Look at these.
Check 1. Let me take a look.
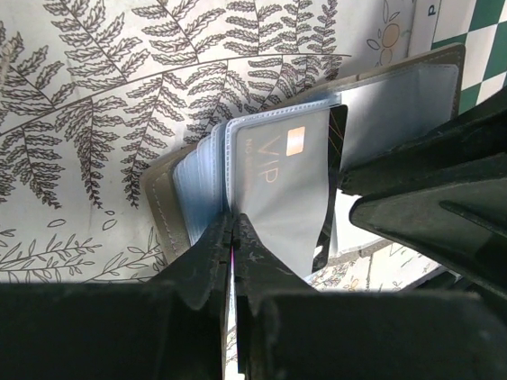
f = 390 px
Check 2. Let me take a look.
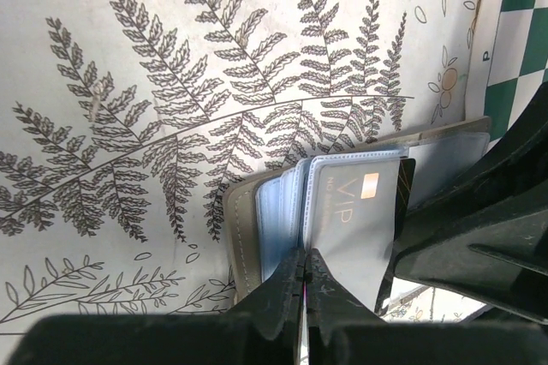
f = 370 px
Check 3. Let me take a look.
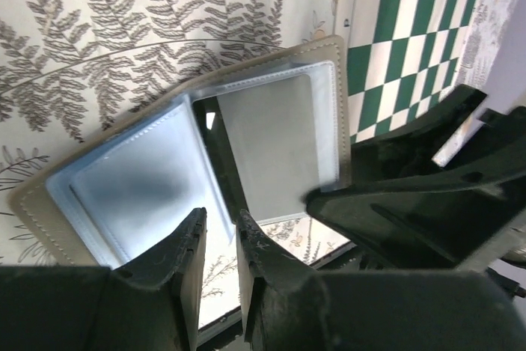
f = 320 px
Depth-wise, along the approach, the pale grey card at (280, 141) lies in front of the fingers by 3.5 centimetres.
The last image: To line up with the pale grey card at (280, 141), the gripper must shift right.
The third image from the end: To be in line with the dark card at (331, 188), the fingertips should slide 4.5 centimetres right.
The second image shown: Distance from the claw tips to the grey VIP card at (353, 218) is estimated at 2.7 centimetres.
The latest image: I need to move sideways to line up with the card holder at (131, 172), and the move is 3.7 centimetres left.
